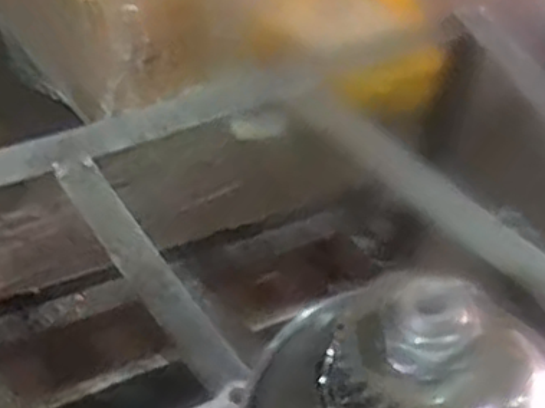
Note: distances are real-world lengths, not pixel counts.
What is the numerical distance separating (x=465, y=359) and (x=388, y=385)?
0.03m

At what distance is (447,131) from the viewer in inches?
37.18

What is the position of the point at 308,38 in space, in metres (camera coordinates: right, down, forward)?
(0.056, -0.259, 1.321)

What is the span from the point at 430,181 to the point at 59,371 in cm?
51.5

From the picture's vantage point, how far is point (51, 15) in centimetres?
104.6

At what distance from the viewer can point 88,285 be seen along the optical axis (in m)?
0.77

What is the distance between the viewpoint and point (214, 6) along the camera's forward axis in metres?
1.07

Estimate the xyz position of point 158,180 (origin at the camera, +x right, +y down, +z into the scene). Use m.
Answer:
(-0.133, -0.029, 1.022)

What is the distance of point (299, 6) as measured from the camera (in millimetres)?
1290

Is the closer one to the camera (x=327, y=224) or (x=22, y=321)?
(x=22, y=321)

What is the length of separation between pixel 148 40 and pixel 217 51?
0.372ft

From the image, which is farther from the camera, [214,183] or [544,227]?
[214,183]

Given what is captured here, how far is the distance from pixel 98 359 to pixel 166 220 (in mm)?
192

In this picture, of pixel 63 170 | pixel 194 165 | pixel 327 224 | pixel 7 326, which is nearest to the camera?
pixel 63 170

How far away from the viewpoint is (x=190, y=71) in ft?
3.69

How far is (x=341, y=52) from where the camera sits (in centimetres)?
130.4

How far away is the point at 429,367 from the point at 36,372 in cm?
70.8

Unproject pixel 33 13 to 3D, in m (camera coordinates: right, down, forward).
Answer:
(-0.302, -0.242, 1.092)

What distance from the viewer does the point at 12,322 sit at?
0.76 meters

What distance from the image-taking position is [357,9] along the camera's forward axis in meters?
1.26

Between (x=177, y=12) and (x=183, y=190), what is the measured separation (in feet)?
0.71

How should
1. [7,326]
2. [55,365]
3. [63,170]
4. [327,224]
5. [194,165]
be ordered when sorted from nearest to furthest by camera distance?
[63,170] < [7,326] < [327,224] < [55,365] < [194,165]

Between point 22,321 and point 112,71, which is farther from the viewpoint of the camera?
point 112,71
